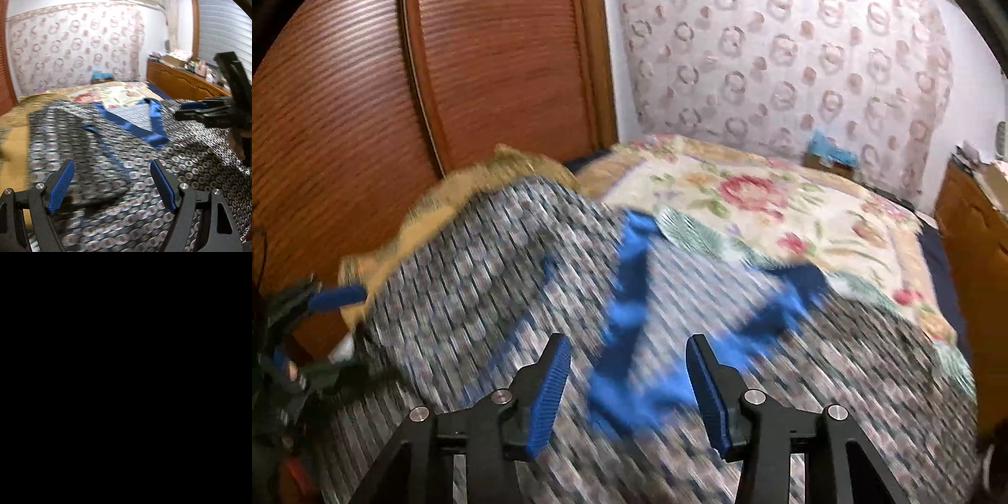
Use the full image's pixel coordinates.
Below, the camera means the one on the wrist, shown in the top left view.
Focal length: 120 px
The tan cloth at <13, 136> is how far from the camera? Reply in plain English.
The distance from the camera to the tan cloth at <13, 136> comes out to 0.160 metres.

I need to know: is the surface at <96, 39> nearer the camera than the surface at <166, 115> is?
no

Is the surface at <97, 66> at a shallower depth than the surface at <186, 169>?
no

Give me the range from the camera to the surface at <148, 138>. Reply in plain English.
The distance from the camera to the surface at <148, 138> is 0.282 metres.

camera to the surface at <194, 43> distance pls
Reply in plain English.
The depth of the surface at <194, 43> is 1.475 metres.

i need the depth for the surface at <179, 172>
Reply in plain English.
The surface at <179, 172> sits 0.217 metres from the camera.

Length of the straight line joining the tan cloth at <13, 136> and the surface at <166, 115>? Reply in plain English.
Between the tan cloth at <13, 136> and the surface at <166, 115>, the distance is 0.403 metres.

